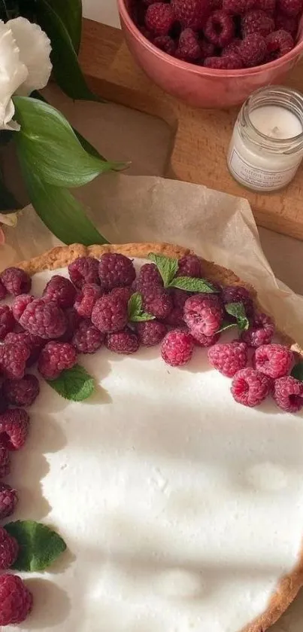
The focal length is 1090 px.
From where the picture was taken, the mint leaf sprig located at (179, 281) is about 62.6 cm away.
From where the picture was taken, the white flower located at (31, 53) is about 62.6 cm away.
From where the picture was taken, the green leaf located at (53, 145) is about 63.0 cm away.
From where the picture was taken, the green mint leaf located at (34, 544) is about 58.7 cm away.
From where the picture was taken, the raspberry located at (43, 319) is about 60.4 cm away.
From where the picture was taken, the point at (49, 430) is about 61.3 cm away.
